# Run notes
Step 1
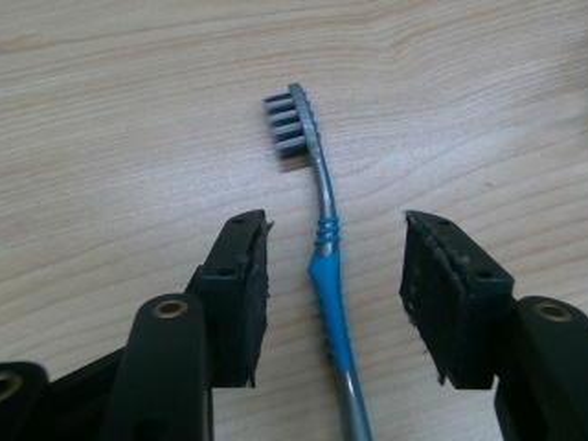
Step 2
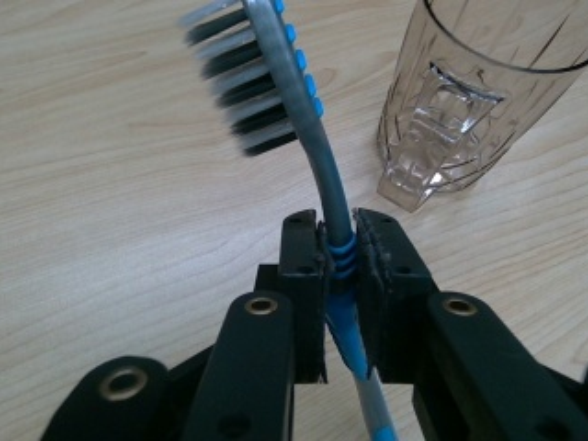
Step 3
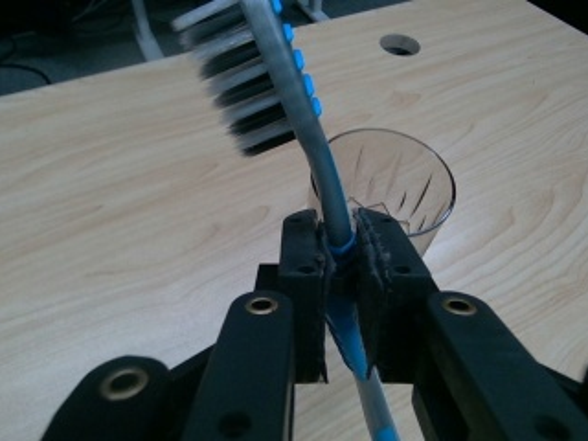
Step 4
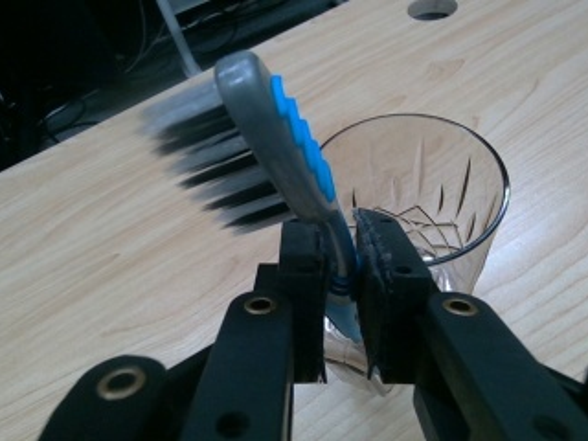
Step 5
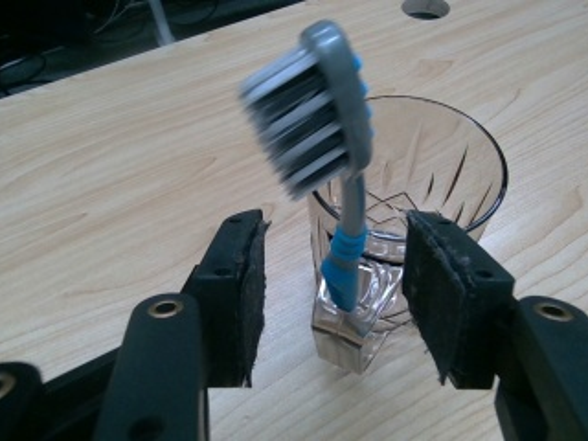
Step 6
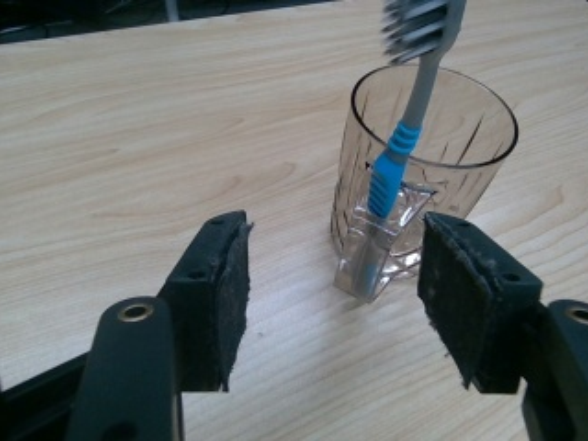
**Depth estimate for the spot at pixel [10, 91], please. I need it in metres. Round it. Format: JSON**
{"answer_m": 0.32}

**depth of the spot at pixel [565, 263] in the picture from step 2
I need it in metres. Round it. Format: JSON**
{"answer_m": 0.22}

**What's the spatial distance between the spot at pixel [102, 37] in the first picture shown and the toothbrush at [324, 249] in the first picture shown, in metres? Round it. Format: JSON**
{"answer_m": 0.14}

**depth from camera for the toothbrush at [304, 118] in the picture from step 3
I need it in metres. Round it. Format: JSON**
{"answer_m": 0.08}

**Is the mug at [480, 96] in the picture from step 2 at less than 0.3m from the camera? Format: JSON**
{"answer": true}

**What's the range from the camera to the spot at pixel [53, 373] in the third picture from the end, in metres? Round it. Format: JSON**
{"answer_m": 0.25}

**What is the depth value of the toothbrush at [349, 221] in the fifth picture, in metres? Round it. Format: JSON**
{"answer_m": 0.10}

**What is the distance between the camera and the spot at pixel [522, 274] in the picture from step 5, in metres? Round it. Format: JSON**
{"answer_m": 0.23}

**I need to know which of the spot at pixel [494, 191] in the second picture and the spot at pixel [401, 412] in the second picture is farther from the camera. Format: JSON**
{"answer": "spot at pixel [494, 191] in the second picture"}

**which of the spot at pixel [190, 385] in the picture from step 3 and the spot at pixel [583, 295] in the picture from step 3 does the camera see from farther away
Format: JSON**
{"answer": "spot at pixel [583, 295] in the picture from step 3"}

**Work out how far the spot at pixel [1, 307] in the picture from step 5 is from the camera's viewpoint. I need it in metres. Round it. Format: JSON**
{"answer_m": 0.24}

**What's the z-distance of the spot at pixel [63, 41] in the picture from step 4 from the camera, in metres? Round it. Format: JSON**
{"answer_m": 1.41}

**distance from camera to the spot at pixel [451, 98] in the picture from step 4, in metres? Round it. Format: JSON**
{"answer_m": 0.32}

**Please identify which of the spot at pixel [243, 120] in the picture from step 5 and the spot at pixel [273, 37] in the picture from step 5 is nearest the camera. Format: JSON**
{"answer": "spot at pixel [243, 120] in the picture from step 5"}

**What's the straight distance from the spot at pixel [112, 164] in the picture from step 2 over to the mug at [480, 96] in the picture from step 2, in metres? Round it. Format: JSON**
{"answer_m": 0.20}

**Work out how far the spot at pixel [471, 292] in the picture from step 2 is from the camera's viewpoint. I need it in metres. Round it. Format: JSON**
{"answer_m": 0.21}

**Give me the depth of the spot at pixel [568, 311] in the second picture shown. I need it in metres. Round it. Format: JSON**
{"answer_m": 0.21}

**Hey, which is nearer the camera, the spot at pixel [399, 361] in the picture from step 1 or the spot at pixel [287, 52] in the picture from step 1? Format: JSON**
{"answer": "spot at pixel [399, 361] in the picture from step 1"}

